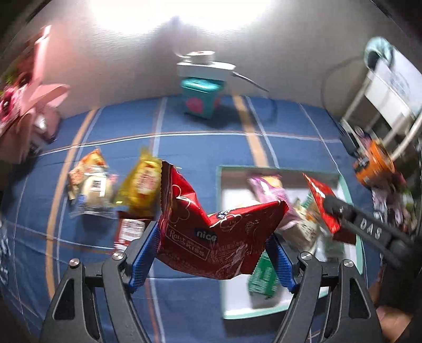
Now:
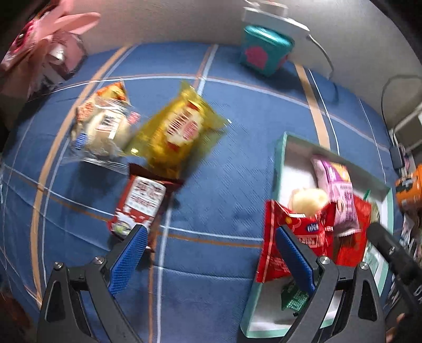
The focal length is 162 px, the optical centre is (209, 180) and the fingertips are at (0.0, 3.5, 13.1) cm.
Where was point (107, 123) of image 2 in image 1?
[96, 185]
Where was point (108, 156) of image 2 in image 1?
[102, 208]
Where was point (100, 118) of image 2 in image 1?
[90, 182]
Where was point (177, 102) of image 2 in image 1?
[140, 164]
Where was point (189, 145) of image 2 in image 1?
[153, 192]
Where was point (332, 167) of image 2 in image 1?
[263, 180]
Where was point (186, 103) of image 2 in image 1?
[145, 164]
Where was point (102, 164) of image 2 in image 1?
[98, 214]
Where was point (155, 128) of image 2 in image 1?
[129, 185]
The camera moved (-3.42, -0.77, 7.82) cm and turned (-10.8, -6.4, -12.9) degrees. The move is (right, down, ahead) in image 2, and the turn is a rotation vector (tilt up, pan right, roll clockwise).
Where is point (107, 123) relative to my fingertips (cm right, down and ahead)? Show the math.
Match in image 1: (96, 185)
Lens distortion: too large to triangulate
Depth by eye ≈ 14.1 cm
Right of the camera ≈ -11.0 cm
Down from the camera ≈ -6.2 cm
From the fingertips = (right, down, depth) - fingertips = (-11.0, -6.2, 14.1) - (0.0, 3.5, 13.1) = (-11.0, -9.7, 1.0) cm
Between the fingers? no
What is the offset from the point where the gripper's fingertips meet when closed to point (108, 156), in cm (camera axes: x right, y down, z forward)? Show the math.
Match in image 1: (102, 208)
Lens distortion: too large to triangulate
Depth by eye ≈ 14.4 cm
Right of the camera ≈ -10.6 cm
Down from the camera ≈ -2.5 cm
From the fingertips = (right, down, depth) - fingertips = (-10.6, -2.5, 14.4) - (0.0, 3.5, 13.1) = (-10.6, -6.0, 1.3) cm
Between the fingers? no
